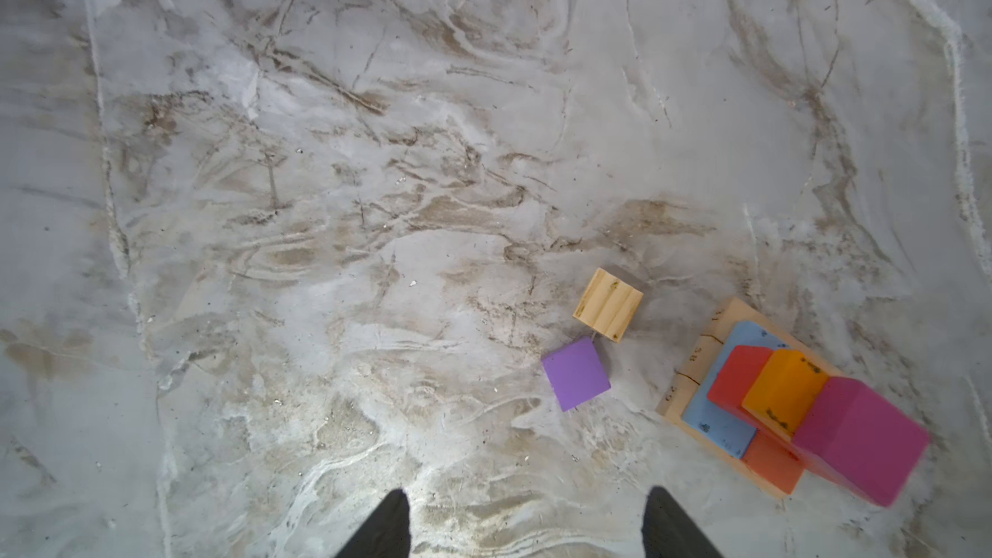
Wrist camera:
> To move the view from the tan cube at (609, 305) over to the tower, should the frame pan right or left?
right
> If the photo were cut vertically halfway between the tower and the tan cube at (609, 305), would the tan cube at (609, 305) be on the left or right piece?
left
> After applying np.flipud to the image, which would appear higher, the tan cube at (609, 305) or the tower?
the tower
